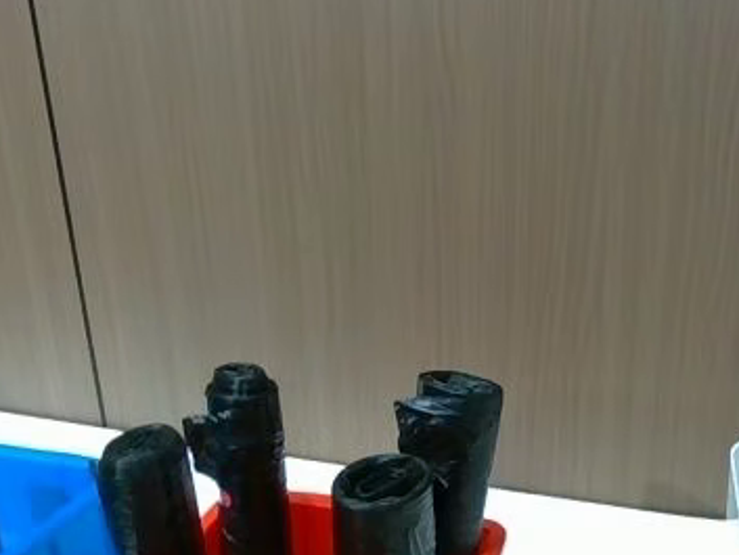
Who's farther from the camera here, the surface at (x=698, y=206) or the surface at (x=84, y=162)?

surface at (x=84, y=162)

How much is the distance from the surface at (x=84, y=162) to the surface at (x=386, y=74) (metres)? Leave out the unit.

0.275

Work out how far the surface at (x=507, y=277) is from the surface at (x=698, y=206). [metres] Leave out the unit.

0.140

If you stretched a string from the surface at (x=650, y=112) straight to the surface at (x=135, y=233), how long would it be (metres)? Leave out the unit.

0.420

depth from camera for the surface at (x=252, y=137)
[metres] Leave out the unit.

0.644

